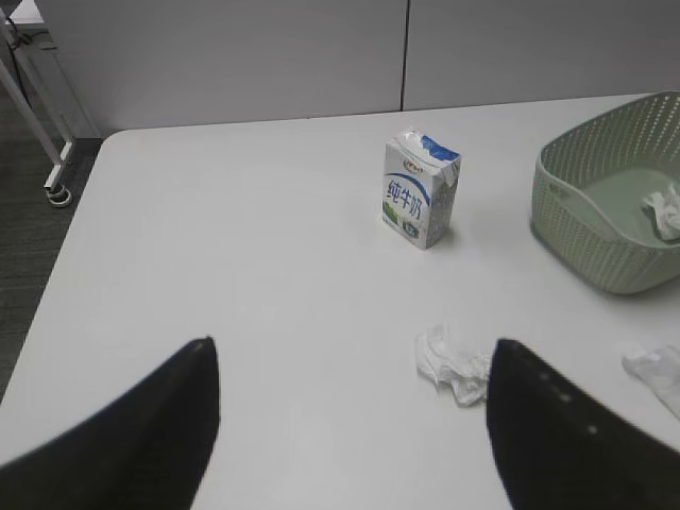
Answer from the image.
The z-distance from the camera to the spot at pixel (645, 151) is 573 millimeters.
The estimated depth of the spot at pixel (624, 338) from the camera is 444 millimeters.
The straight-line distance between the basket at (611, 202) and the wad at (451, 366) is 285 millimeters.
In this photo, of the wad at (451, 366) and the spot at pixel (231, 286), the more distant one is the spot at pixel (231, 286).
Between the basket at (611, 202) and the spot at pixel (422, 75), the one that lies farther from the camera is the spot at pixel (422, 75).
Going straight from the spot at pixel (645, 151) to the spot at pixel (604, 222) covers 219 millimeters.
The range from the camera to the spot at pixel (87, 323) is 476 millimeters.
